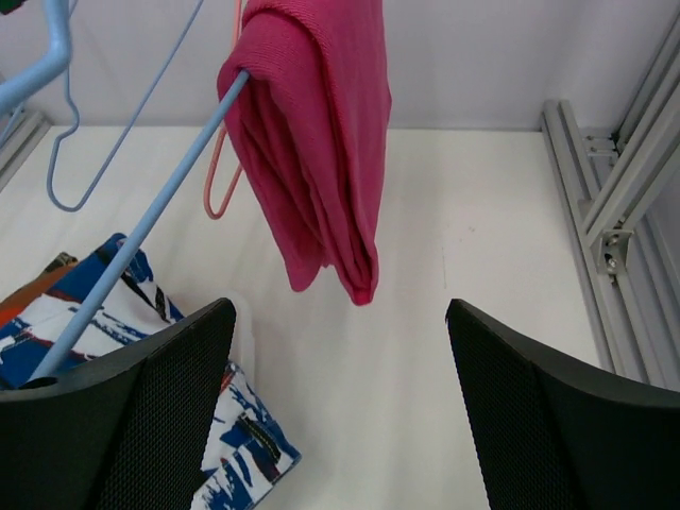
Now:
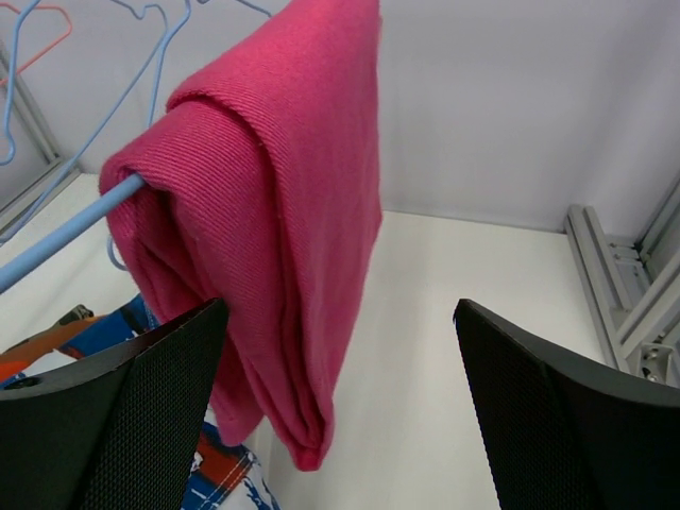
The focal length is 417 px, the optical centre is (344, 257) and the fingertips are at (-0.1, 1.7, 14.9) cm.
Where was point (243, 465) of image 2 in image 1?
[227, 374]
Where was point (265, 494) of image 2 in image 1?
[249, 396]
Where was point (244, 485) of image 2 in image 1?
[229, 390]
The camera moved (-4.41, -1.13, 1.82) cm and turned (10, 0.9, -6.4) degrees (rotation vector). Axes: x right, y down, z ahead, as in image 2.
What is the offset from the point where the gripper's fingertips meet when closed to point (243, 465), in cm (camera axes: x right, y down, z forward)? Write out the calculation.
In image 1: (227, 374)
Lens distortion: small
Corrected for the turn = (227, 374) rotated by (-10, -0.9, 6.4) degrees = (195, 442)
Parallax in x = 195 - 243 = -48 px
Pixels from centre = 195 - 344 = -149 px
Depth = (focal length * move right - pixels from centre * move ahead) / parallax = (417 * (-4.41) - (-149) * 1.82) / (-48) = (-1838.97 - (-271.18)) / (-48) = -1567.79 / (-48) = 32.7 cm
Right of the camera: about -8.0 cm
Down from the camera: about 16.5 cm
From the fingertips = (right, down, depth) - fingertips = (-8.0, 16.5, 32.7) - (-0.1, 1.7, 14.9) = (-7.9, 14.8, 17.8) cm
If I closed now, would that point be between the fingertips? no
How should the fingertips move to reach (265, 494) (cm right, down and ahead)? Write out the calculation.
In image 1: (249, 396)
Lens distortion: small
Corrected for the turn = (249, 396) rotated by (-10, -0.9, 6.4) degrees = (214, 470)
Parallax in x = 214 - 265 = -51 px
Pixels from centre = 214 - 344 = -130 px
Depth = (focal length * move right - pixels from centre * move ahead) / parallax = (417 * (-4.41) - (-130) * 1.82) / (-51) = (-1838.97 - (-236.6)) / (-51) = -1602.37 / (-51) = 31.4 cm
Right of the camera: about -6.1 cm
Down from the camera: about 18.0 cm
From the fingertips = (right, down, depth) - fingertips = (-6.1, 18.0, 31.4) - (-0.1, 1.7, 14.9) = (-6.0, 16.3, 16.5) cm
If I closed now, would that point be between the fingertips? no
